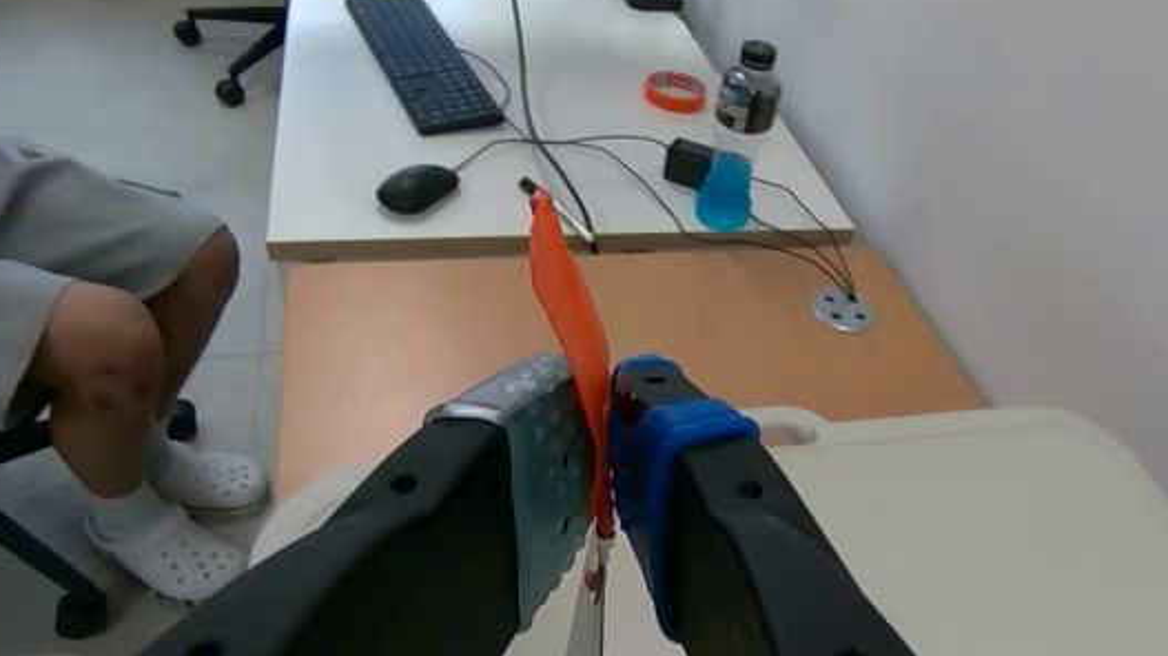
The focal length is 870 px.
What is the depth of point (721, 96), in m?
0.96
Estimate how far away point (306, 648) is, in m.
0.07
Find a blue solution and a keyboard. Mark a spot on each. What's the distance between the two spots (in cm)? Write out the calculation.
Blue solution: pixel (725, 196), depth ≈ 103.7 cm
Keyboard: pixel (444, 98), depth ≈ 113.5 cm
Offset across the image ≈ 39.4 cm
Depth offset = 113.5 - 103.7 = 9.8 cm
Straight-line distance = √(offset across the image² + depth offset²) = √(39.4² + 9.8²) = 40.6 cm
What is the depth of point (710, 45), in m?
1.55
